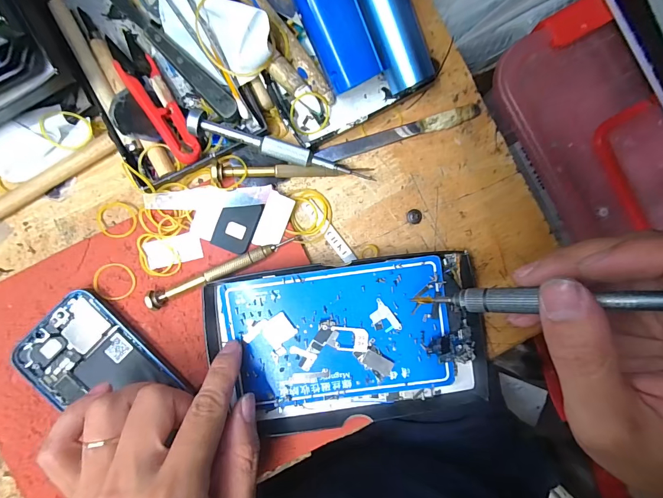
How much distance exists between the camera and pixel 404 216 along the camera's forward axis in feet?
0.837

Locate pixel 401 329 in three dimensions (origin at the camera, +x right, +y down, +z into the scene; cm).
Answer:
(4.7, 5.4, 23.7)

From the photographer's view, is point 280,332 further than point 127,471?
Yes

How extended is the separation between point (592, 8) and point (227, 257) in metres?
0.347

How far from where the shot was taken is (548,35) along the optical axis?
28.0cm

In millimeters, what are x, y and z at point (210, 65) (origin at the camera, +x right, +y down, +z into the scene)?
(-82, -124, 237)

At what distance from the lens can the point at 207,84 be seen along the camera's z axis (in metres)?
0.236

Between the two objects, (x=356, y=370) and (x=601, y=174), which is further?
(x=601, y=174)

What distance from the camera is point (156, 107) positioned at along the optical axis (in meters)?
0.233

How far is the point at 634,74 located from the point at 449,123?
17.3 cm

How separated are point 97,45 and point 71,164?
8.1 cm

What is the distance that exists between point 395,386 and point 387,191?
137 mm

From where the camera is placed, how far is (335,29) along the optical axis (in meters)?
0.213

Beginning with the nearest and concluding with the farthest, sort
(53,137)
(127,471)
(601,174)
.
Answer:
(127,471) < (53,137) < (601,174)

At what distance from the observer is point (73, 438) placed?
7.39 inches

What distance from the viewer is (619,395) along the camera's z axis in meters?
0.139

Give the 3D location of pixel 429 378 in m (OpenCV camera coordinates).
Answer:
(0.068, 0.089, 0.241)

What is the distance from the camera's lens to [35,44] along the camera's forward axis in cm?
19.9

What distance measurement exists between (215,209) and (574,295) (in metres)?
0.213

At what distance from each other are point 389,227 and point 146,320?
0.186 metres

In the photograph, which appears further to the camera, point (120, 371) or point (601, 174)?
point (601, 174)

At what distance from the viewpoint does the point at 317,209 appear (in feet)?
0.829

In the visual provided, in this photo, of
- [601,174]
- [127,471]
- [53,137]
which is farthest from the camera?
[601,174]
